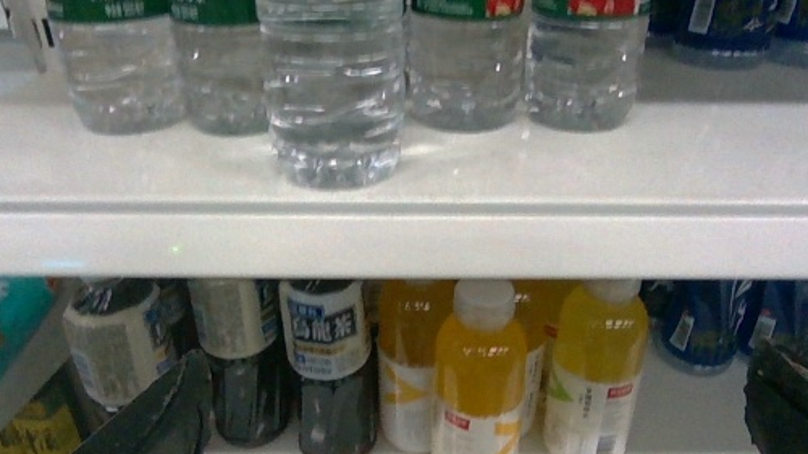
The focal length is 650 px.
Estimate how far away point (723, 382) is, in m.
0.616
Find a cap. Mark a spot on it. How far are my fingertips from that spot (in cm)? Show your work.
Where the fingertips would meet: at (472, 366), depth ≈ 10.1 cm
Cap: at (483, 302), depth ≈ 41.5 cm
Ahead = object depth − fingertip depth = 41.5 − 10.1 = 31.4 cm
Right of the fingertips ≈ 3.5 cm
Down from the fingertips ≈ 3.0 cm
Total distance = √(ahead² + right² + down²) = √(31.4² + 3.5² + 3.0²) = 31.7 cm
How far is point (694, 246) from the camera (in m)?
0.287
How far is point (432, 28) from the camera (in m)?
0.335
